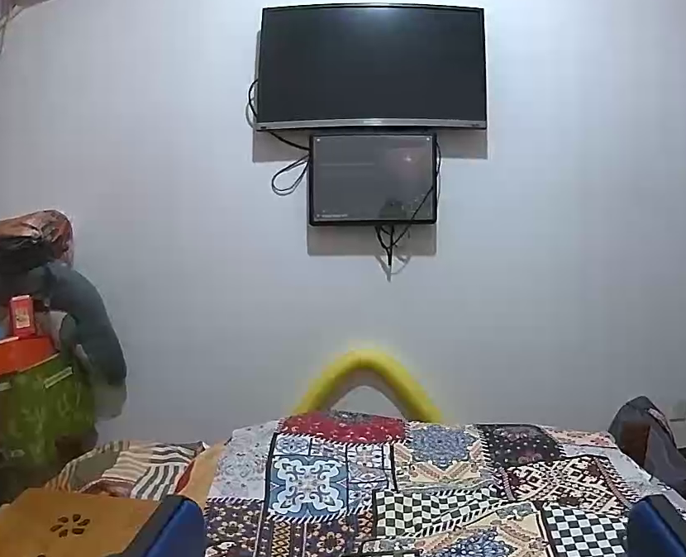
From the camera's viewpoint, is point (161, 349) closer in than point (11, 309)?
(A) No (B) Yes
Answer: A
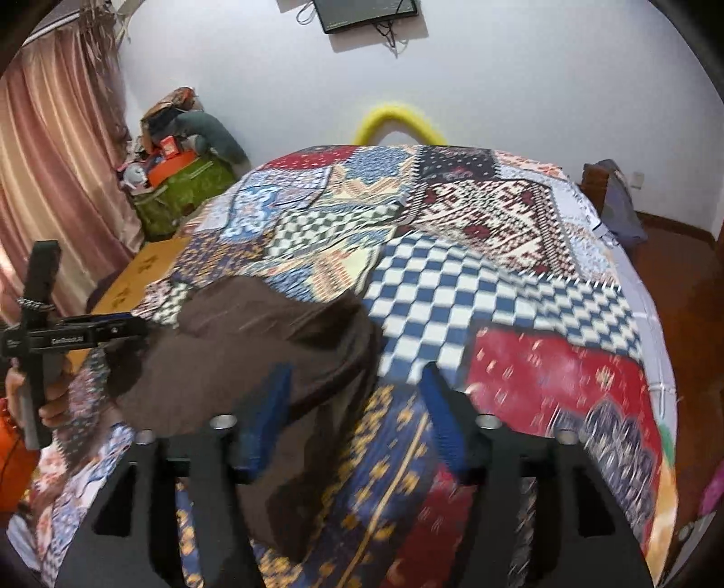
From the camera's viewpoint, is point (542, 98) closer in than point (341, 94)?
(A) Yes (B) No
Answer: A
